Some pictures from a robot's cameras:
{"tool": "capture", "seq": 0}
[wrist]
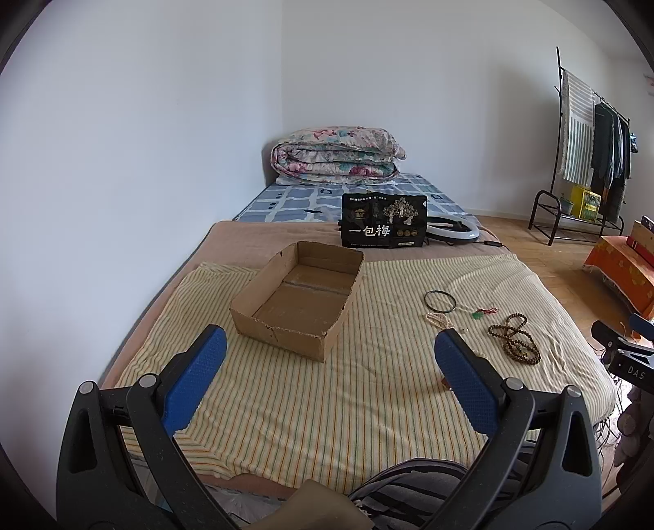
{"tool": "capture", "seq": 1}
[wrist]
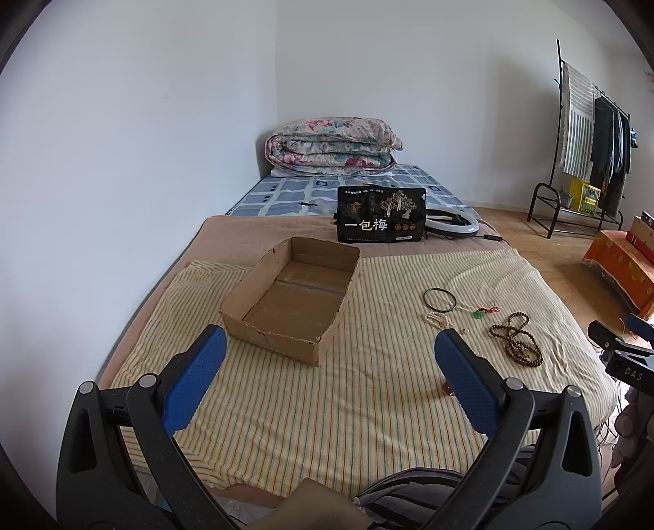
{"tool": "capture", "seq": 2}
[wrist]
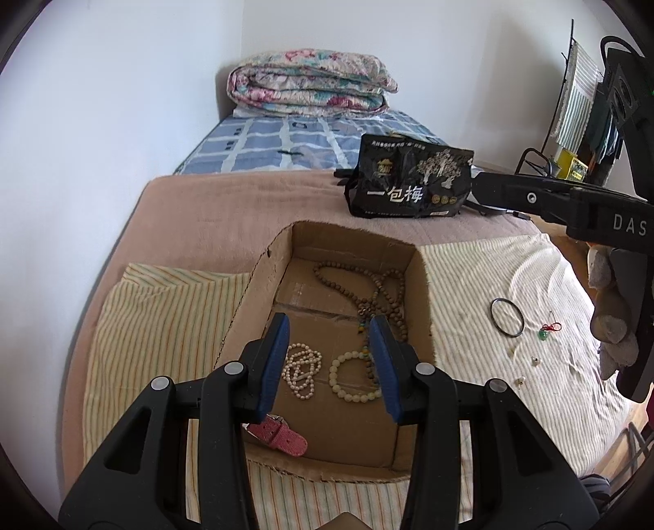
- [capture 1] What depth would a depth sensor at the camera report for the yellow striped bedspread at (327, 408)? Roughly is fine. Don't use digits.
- Two hundred eighty-seven millimetres.
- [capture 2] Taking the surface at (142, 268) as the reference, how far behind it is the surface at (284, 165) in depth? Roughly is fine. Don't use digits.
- Two hundred eighty-eight millimetres.
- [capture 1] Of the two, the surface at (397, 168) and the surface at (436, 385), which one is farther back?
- The surface at (397, 168).
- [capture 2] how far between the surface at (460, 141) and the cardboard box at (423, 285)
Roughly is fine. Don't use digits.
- One thousand eight hundred ninety-three millimetres.
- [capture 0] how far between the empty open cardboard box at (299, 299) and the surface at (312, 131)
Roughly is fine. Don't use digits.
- One thousand one hundred two millimetres.
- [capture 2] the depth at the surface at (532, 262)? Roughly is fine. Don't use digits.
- Three hundred ninety-four millimetres.
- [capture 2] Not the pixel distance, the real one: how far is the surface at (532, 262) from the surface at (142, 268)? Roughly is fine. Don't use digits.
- Six hundred ninety-four millimetres.
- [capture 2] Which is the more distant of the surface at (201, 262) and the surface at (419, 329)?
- The surface at (201, 262).
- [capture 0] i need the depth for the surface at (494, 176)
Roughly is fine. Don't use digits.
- One thousand seven hundred thirty-two millimetres.
